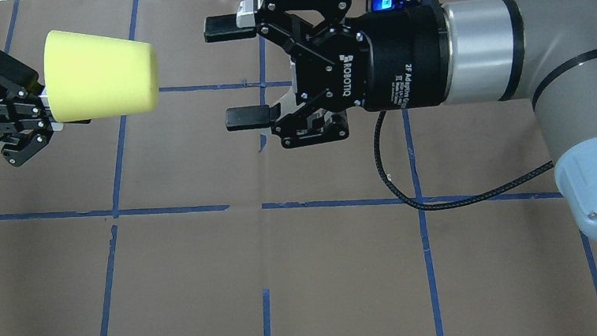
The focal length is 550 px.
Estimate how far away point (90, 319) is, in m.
0.82
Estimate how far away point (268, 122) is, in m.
0.47
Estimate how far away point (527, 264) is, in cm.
82.5
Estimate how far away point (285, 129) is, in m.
0.47
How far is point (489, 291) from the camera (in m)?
0.81
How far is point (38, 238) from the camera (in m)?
0.88
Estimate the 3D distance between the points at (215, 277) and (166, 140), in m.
0.26
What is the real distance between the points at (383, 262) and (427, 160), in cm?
19.5
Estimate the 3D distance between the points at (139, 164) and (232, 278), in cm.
26.1
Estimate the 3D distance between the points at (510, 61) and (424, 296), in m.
0.49
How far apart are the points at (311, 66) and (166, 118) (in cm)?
58.7
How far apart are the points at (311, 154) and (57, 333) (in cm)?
48.5
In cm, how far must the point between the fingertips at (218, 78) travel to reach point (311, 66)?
7.8
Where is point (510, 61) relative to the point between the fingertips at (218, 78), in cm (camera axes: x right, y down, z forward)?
20.7, 0.3, -5.9
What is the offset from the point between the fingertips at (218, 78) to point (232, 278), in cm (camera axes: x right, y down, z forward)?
-0.4, 20.7, 39.3
